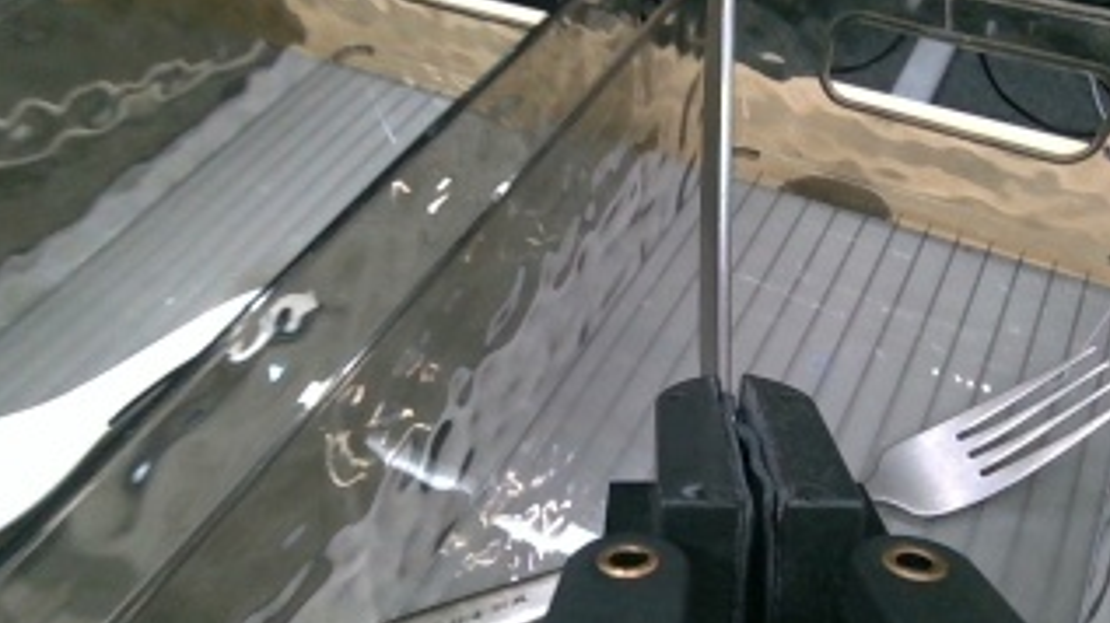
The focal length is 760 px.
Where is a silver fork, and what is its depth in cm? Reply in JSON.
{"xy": [947, 467], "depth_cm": 20.2}
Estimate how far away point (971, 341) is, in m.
0.225
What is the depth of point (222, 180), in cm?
28.1
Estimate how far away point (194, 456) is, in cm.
14.6
